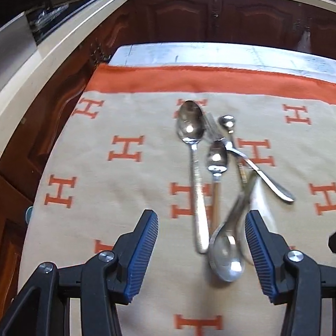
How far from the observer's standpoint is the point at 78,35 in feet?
1.240

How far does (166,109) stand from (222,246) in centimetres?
21.7

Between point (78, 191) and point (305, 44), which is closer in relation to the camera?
point (78, 191)

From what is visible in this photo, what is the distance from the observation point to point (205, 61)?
40.6 centimetres

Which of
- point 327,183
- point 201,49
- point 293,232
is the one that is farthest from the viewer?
point 201,49

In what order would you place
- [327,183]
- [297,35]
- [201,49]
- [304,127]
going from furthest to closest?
[297,35], [201,49], [304,127], [327,183]

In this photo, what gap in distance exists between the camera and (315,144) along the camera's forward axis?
263mm

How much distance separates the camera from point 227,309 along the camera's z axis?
6.83 inches

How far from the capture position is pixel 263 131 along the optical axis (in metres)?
0.285

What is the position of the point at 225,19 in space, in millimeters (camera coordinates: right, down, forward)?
(215, -609, 714)

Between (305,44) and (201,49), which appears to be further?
(305,44)

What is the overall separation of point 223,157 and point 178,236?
112mm

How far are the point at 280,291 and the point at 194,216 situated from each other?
0.172 meters

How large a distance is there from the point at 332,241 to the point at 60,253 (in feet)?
0.883

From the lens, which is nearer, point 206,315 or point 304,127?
point 206,315

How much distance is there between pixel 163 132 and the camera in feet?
0.988

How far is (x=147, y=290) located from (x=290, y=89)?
1.263 feet

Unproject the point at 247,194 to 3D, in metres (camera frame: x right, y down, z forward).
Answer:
(0.091, 0.031, 0.237)

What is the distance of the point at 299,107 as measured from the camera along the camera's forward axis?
306 millimetres

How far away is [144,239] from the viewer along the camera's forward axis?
100mm

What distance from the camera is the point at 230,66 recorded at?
39.0cm

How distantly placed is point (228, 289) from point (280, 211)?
0.349ft

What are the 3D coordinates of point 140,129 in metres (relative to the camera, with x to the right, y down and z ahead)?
(-0.040, -0.055, 0.307)
